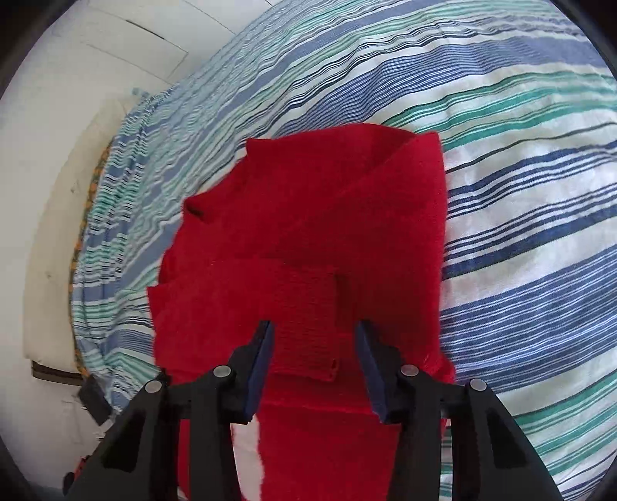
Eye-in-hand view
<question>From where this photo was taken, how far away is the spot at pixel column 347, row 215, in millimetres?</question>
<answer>142 mm</answer>
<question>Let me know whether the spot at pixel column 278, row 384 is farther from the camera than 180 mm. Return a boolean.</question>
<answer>False</answer>
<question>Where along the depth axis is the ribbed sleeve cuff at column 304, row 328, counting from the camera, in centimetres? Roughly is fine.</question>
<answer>14 cm</answer>
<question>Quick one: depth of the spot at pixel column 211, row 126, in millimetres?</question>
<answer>368 mm</answer>
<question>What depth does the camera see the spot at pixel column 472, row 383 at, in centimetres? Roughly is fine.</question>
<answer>7 cm</answer>
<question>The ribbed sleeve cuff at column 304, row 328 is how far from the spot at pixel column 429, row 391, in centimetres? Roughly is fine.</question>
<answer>9 cm</answer>
